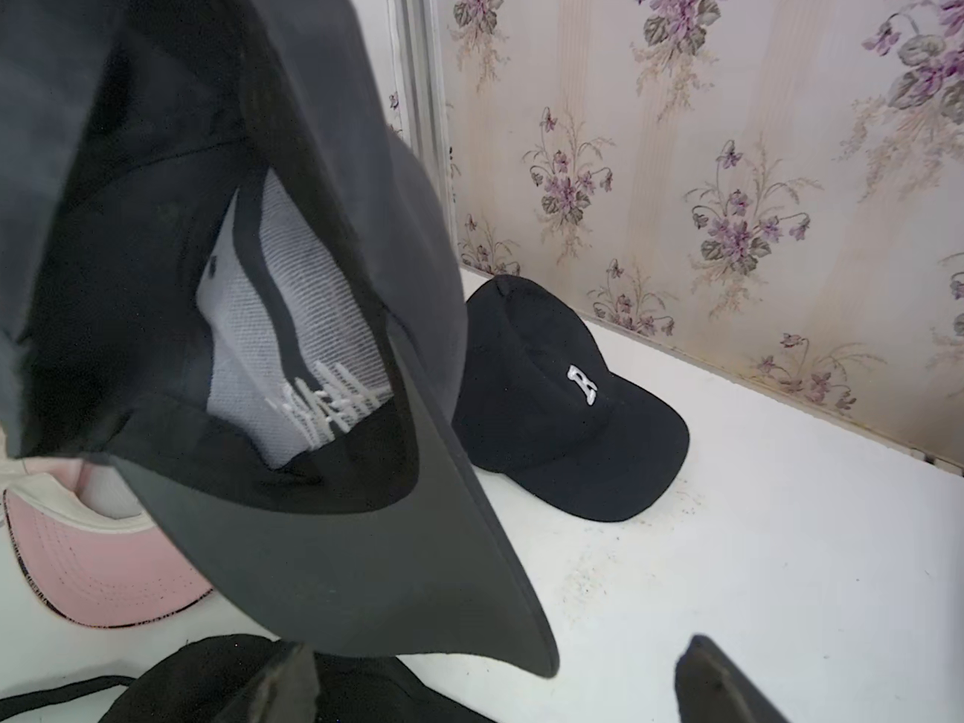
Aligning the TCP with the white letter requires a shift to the right.
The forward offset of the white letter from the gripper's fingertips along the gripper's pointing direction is 33 cm.
